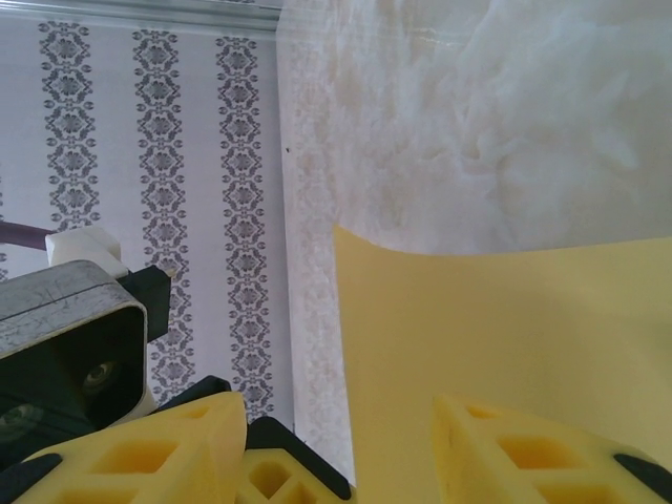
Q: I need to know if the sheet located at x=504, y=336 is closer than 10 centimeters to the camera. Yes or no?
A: no
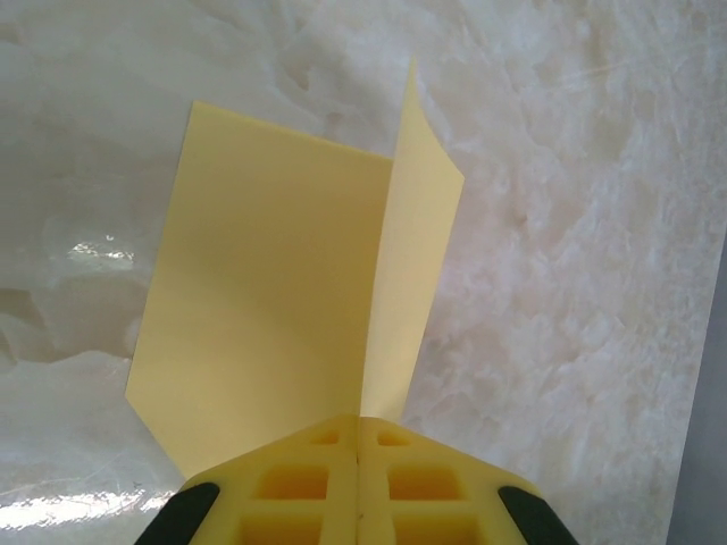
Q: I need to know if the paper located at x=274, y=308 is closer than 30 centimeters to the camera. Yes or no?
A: yes
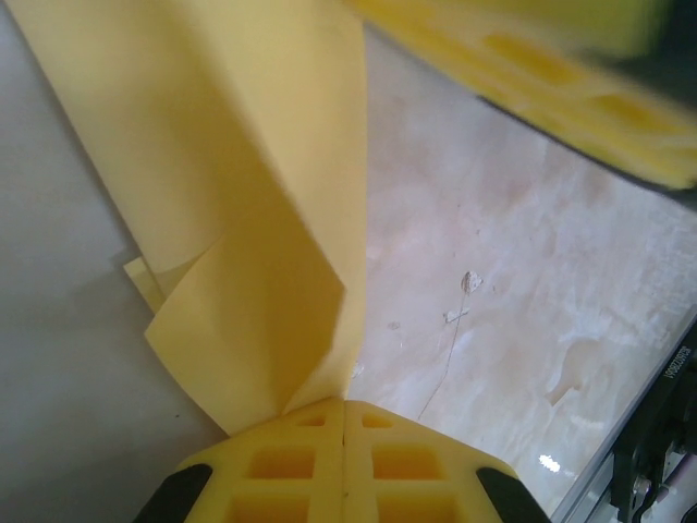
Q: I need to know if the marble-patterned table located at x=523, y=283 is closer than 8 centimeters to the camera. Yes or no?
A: no
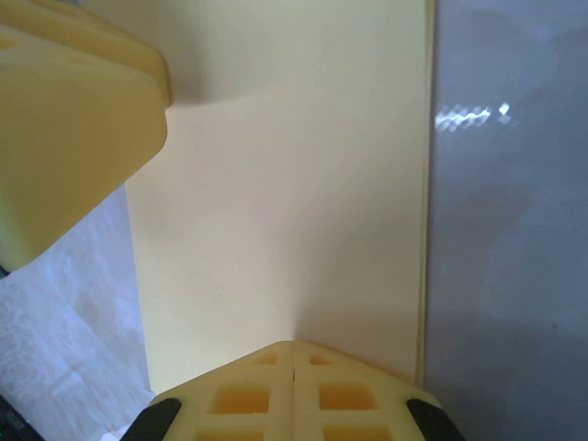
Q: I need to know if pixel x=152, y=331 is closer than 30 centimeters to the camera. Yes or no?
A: yes
